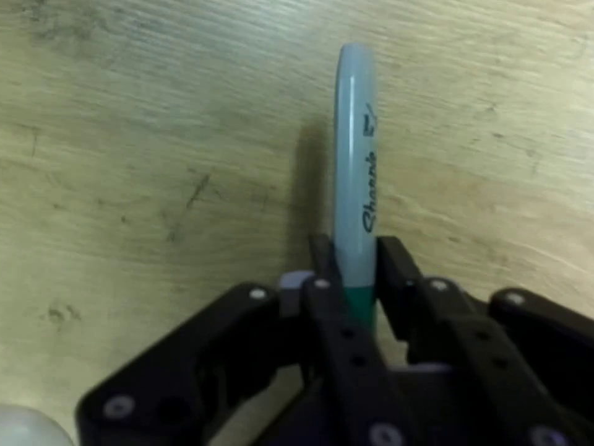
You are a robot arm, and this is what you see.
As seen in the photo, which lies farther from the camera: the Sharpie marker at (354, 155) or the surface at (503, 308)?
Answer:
It's the Sharpie marker at (354, 155).
